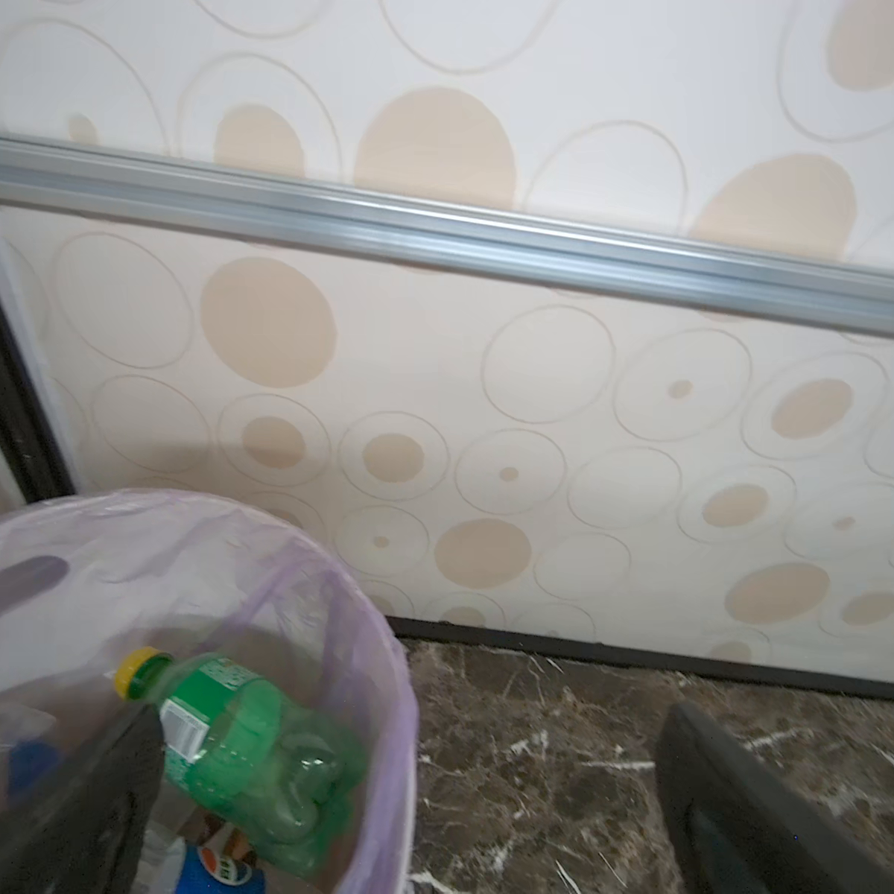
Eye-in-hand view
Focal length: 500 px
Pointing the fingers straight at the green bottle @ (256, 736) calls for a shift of 72 millimetres left and 138 millimetres down.
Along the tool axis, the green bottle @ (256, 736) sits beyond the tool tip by 97 millimetres.
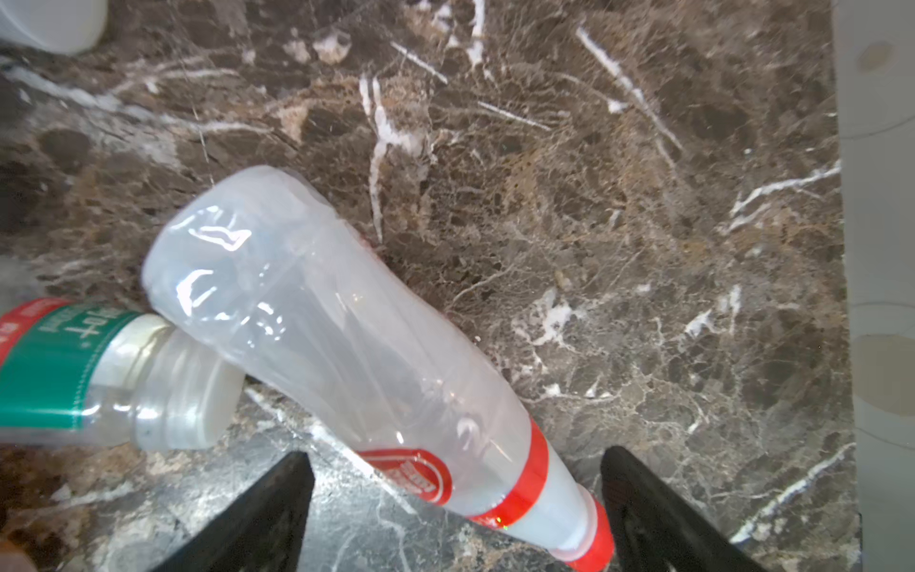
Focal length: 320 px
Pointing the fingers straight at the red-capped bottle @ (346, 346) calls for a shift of 33 millimetres left and 26 millimetres up.
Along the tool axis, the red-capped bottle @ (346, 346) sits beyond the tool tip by 20 millimetres.
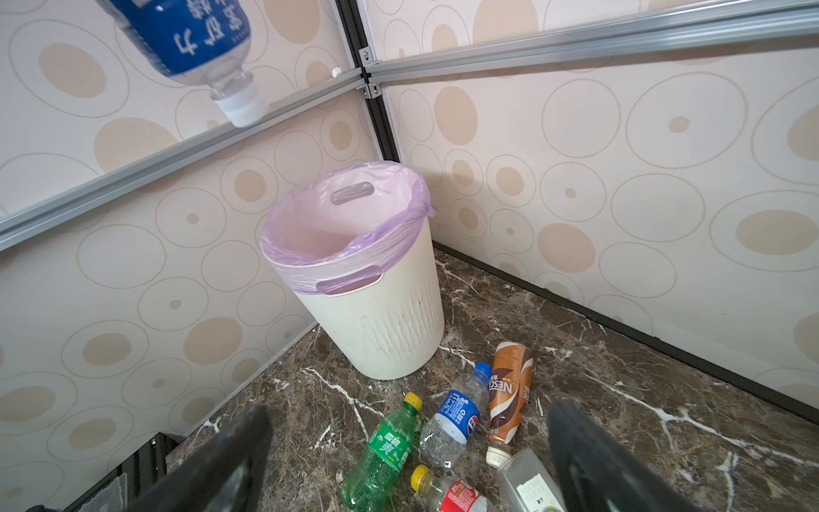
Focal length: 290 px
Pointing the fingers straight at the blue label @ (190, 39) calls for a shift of 122 millimetres left and 116 millimetres up.
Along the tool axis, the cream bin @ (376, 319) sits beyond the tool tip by 279 millimetres.
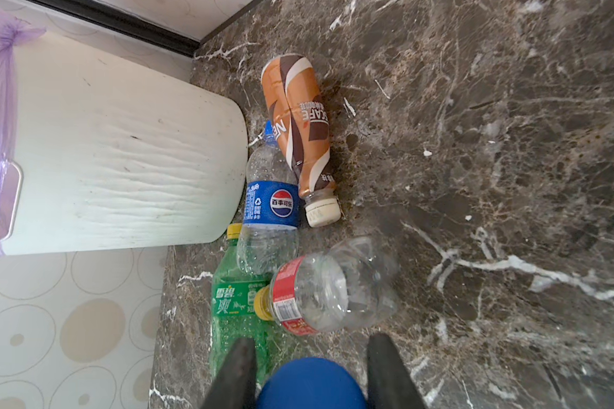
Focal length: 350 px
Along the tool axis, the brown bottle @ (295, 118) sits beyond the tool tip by 255 millimetres.
